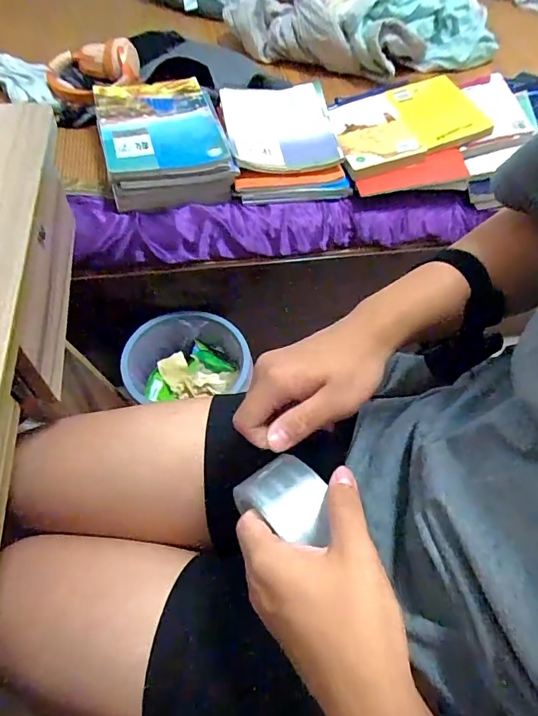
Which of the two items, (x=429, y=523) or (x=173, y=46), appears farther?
(x=173, y=46)

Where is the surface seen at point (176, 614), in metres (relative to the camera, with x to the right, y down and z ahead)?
(-0.079, 0.217, 0.370)

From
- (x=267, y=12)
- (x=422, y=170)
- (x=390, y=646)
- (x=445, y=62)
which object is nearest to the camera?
(x=390, y=646)

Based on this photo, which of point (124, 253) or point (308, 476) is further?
point (124, 253)

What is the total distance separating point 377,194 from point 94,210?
0.531 metres

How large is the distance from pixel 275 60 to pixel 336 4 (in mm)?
184

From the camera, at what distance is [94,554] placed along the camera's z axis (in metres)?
0.392

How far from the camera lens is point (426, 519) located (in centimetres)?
30.4

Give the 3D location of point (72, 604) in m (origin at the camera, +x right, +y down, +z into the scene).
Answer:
(-0.161, 0.201, 0.357)

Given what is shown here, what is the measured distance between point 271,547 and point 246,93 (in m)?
0.974

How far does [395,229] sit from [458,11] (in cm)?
84.1

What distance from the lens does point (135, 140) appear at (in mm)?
775

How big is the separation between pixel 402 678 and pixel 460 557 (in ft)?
0.311

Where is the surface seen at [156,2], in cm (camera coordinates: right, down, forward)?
(-29.6, -93.4, 114.8)

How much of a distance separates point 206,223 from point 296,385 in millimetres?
564

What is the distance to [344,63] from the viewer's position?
1133mm

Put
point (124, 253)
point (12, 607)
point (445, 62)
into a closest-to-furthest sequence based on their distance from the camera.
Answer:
point (12, 607)
point (124, 253)
point (445, 62)

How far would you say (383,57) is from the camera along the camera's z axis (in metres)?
1.130

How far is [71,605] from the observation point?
1.171ft

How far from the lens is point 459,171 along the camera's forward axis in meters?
0.911

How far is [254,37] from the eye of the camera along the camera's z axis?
1.132 meters

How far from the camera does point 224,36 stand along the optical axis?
124.4cm

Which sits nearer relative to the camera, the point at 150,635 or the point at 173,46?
the point at 150,635
